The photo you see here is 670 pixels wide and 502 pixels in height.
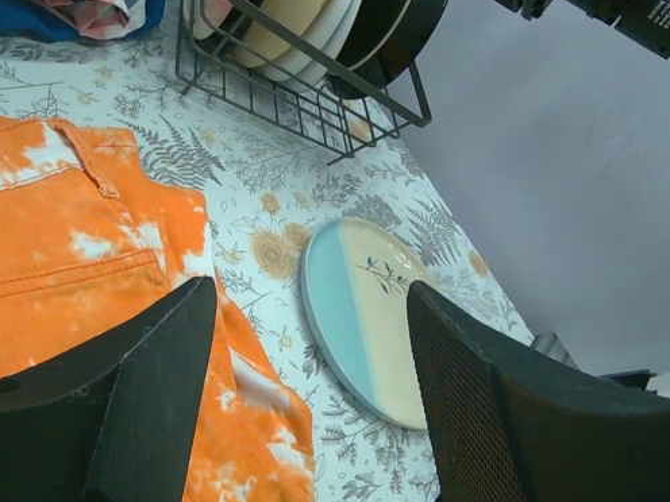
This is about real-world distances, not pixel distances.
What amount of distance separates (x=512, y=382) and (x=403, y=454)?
38.2 centimetres

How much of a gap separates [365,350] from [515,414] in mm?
387

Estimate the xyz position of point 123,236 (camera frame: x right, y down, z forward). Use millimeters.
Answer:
(-120, -8, 294)

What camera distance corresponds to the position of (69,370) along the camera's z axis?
8.3cm

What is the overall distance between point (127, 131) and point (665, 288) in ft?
2.12

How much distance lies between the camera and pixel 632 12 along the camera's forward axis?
1.286ft

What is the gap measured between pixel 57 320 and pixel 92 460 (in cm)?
20.8

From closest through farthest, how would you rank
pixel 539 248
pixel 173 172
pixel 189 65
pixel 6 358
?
pixel 6 358, pixel 173 172, pixel 189 65, pixel 539 248

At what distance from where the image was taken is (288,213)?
0.48 metres

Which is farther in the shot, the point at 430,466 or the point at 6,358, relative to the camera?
the point at 430,466

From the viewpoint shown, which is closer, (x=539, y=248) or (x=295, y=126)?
(x=295, y=126)

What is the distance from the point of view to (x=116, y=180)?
12.92 inches

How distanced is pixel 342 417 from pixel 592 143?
48.6cm

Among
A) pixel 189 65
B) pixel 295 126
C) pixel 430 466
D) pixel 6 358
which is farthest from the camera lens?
pixel 295 126

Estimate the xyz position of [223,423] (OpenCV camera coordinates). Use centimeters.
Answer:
(-6.2, 9.5, 29.4)

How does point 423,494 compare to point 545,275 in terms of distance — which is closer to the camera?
point 423,494

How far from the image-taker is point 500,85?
704mm

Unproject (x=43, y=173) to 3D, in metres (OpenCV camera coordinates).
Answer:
(-0.159, -0.042, 0.279)

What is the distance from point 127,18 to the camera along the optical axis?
39.9 centimetres

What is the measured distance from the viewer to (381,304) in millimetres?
500

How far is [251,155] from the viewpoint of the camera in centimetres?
48.8

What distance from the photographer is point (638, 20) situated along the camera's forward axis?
39.3cm

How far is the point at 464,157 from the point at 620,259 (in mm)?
241
